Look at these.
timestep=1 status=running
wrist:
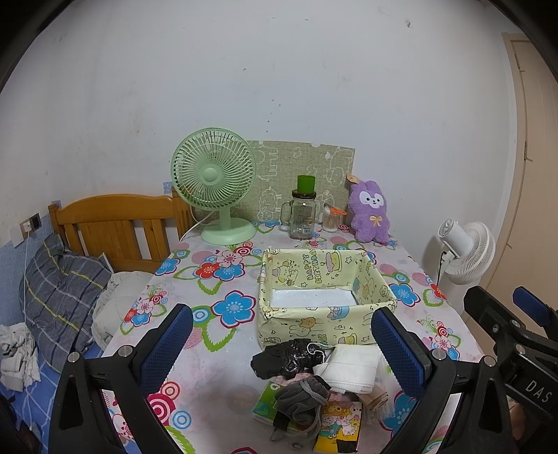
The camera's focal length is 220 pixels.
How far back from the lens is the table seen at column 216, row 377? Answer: 0.253 meters
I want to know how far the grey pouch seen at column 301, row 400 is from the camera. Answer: 0.187 meters
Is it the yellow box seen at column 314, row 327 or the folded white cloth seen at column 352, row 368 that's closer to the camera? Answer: The folded white cloth
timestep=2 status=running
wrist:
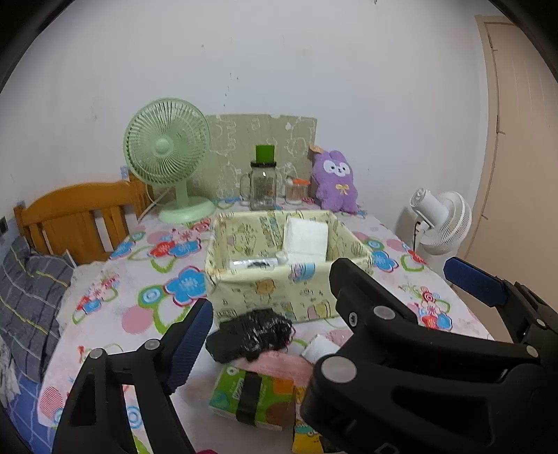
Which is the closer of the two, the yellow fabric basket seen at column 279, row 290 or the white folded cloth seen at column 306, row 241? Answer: The yellow fabric basket
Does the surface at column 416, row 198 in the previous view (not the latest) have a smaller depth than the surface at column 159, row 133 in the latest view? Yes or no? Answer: No
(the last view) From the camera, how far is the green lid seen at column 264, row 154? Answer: 0.534 meters
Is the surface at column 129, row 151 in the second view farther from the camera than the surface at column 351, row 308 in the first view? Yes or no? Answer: Yes
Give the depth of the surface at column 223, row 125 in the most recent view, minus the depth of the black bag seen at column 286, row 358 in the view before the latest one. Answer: 0.335 meters
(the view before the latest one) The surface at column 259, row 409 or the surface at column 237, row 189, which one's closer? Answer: The surface at column 259, row 409
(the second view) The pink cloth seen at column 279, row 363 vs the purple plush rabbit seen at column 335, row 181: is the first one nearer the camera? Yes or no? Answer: Yes
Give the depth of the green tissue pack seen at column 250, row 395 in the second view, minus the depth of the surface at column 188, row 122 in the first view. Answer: -0.432 meters
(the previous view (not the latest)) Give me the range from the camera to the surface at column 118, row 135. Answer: 0.575 meters
